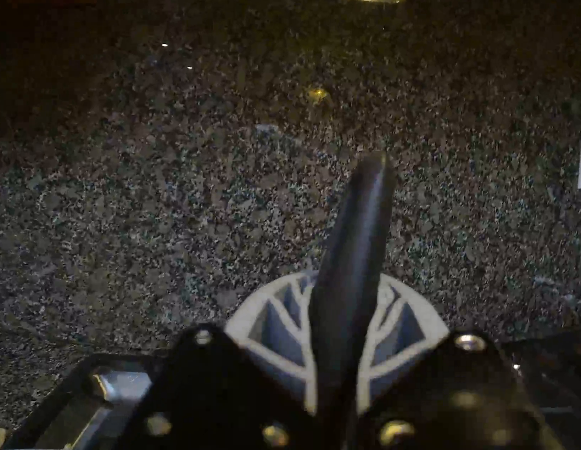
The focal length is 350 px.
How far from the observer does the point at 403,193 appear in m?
0.465

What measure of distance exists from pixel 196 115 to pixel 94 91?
13.4cm

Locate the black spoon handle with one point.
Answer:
(357, 229)

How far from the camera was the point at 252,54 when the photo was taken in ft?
1.378

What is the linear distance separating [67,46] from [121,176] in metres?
0.183

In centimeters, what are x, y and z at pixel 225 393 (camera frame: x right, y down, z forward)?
(-1.3, 3.4, 7.1)

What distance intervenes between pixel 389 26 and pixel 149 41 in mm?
315

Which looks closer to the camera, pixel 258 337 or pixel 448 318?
pixel 258 337

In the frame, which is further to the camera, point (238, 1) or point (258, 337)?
point (238, 1)

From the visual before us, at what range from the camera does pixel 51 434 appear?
12.09 inches

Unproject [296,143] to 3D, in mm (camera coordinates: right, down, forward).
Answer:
(5, -105, 445)

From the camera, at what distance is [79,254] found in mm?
461

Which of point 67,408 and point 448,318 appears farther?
point 448,318

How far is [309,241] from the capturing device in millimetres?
471

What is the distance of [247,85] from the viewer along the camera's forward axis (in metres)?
0.428

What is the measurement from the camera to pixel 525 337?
0.522 metres

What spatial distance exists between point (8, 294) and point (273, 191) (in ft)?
1.322

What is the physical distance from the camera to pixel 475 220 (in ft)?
1.569
